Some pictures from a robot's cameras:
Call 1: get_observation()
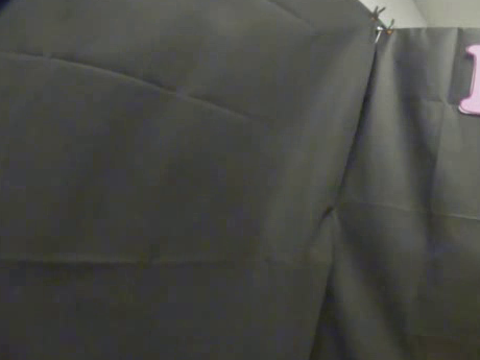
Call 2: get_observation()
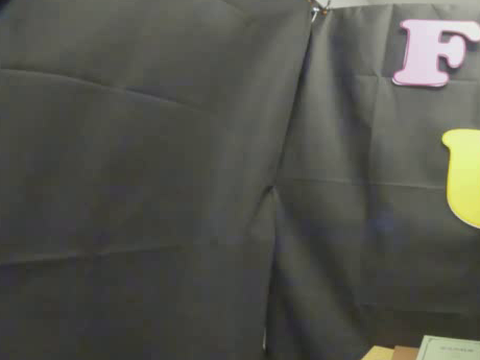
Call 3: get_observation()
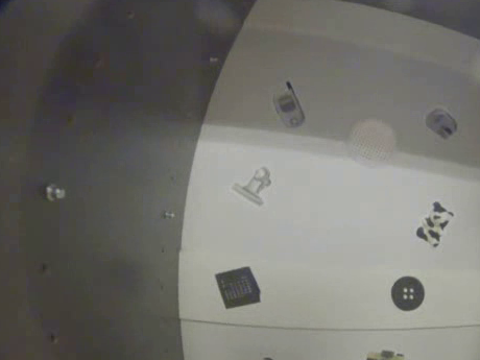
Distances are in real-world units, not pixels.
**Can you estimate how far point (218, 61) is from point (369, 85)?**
7.2 inches.

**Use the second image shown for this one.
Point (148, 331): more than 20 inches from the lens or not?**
Yes.

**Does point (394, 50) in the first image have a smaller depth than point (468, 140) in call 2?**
No.

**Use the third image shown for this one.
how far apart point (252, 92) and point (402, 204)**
8.8 inches.

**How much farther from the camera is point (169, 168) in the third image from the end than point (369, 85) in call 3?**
15.3 inches.

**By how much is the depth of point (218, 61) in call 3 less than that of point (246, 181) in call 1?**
19.5 inches.

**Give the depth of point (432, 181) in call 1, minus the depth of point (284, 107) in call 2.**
-9.9 inches.

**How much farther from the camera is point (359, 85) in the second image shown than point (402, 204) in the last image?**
27.9 inches.

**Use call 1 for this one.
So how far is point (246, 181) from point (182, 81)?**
12.9 inches.

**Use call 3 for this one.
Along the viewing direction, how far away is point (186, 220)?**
13.6 inches.

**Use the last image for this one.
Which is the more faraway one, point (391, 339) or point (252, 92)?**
Point (252, 92).

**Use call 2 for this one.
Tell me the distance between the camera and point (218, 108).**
38.0 inches.

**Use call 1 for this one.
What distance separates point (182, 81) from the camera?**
30.3 inches.

